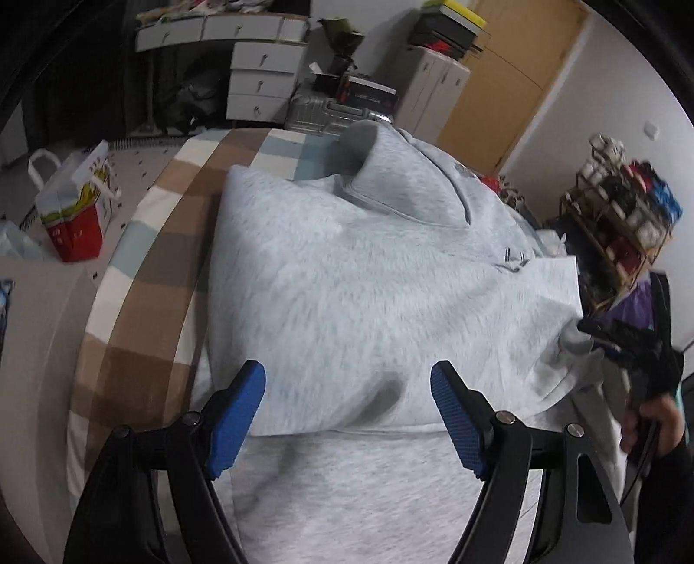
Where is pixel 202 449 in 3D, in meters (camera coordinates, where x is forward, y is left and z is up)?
(0.063, 0.043, -0.045)

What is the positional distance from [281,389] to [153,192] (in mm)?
270

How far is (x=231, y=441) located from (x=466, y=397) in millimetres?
83

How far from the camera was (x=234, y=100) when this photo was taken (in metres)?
1.040

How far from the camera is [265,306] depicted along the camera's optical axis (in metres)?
0.141

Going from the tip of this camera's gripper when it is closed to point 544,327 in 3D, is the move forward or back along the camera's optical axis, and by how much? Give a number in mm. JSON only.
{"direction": "forward", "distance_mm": 56}

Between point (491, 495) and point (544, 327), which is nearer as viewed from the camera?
point (491, 495)

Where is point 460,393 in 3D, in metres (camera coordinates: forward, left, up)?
(0.088, -0.042, -0.035)

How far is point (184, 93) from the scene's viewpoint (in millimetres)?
975

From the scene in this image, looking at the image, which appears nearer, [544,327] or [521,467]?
[521,467]

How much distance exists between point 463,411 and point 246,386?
0.265 feet

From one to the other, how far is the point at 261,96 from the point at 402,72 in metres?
0.722

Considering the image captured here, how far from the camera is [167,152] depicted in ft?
3.340

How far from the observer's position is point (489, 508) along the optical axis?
0.131ft

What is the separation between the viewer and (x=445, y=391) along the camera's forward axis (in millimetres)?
98

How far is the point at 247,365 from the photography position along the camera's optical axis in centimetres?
11.0

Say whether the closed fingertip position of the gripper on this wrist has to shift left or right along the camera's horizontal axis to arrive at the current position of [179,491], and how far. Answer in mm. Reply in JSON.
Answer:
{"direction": "left", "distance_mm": 40}

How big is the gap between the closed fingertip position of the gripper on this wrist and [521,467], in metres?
0.094

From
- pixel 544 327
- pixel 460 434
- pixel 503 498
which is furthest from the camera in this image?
pixel 544 327

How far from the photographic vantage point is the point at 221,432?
2.76 inches

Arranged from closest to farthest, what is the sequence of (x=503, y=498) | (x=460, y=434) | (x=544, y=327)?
(x=503, y=498)
(x=460, y=434)
(x=544, y=327)

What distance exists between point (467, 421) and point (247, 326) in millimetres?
114

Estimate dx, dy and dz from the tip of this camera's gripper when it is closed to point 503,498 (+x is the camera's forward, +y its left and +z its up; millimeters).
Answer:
(-89, -37, -12)

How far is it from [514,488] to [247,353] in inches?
5.11

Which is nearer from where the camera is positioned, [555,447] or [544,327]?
[555,447]

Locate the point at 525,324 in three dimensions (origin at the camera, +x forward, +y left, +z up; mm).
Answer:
(189, -148, -23)

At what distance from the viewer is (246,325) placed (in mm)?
138
